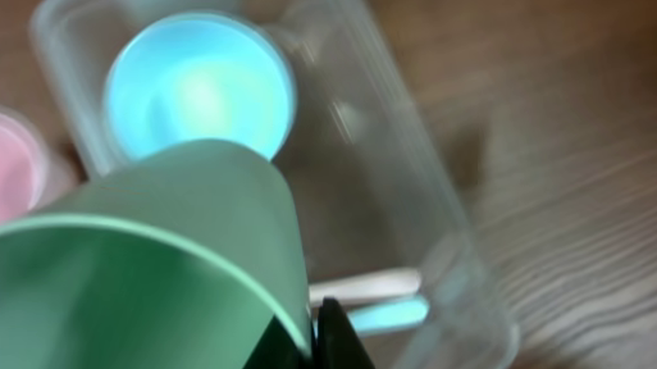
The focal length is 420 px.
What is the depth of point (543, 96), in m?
0.394
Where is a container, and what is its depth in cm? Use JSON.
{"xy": [381, 213], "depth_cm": 35.3}
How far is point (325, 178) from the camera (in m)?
0.349
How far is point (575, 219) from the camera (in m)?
0.383
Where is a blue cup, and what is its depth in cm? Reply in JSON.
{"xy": [201, 78], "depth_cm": 31.9}
